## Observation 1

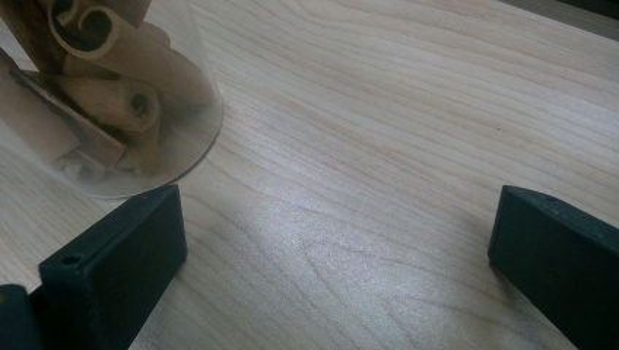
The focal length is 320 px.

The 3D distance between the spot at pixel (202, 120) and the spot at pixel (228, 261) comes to 5 centimetres.
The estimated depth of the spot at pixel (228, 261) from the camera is 10 centimetres.
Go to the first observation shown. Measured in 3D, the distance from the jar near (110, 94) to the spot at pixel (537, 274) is 11 centimetres.
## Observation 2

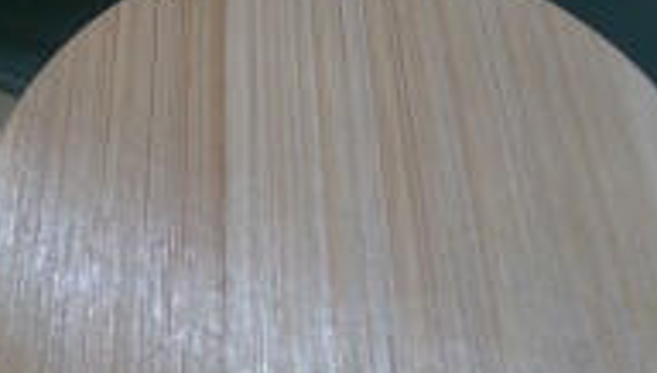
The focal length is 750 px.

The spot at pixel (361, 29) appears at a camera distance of 7 centimetres.
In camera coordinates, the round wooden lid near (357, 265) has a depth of 6 centimetres.
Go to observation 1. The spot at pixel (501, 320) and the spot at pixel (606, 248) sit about 4 centimetres from each other.
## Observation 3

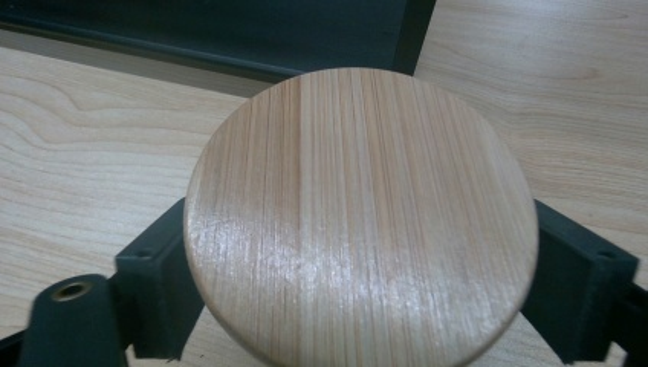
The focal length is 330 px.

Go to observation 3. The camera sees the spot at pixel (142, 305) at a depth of 6 centimetres.
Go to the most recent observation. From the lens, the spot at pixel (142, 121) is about 18 centimetres away.
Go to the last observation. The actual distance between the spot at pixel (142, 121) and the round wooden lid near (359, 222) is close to 17 centimetres.
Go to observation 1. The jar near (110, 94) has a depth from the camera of 8 centimetres.
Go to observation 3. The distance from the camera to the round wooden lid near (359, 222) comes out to 5 centimetres.
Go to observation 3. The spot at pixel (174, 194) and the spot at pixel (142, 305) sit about 11 centimetres from each other.
